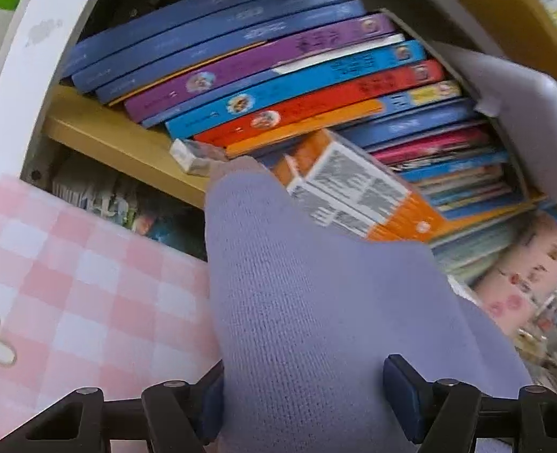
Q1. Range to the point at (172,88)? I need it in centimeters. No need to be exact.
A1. 31 centimeters

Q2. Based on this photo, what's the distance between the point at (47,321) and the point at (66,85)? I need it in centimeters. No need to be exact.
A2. 22 centimeters

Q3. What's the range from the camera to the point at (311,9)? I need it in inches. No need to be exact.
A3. 12 inches

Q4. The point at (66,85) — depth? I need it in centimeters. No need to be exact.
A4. 29 centimeters

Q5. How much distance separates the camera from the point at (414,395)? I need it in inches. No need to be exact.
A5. 4 inches

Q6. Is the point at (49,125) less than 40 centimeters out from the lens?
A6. yes

